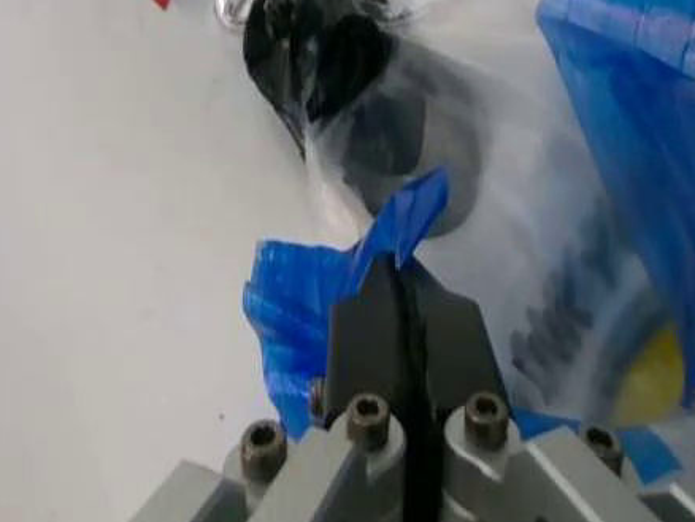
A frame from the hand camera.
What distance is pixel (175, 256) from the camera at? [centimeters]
About 25.4 centimeters.
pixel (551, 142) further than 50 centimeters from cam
Nope.
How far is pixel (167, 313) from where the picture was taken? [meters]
About 0.252 meters.
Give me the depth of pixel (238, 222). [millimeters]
About 250 millimeters.
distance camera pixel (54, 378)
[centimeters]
About 25.8 centimeters.
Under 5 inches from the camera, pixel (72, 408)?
Nope.
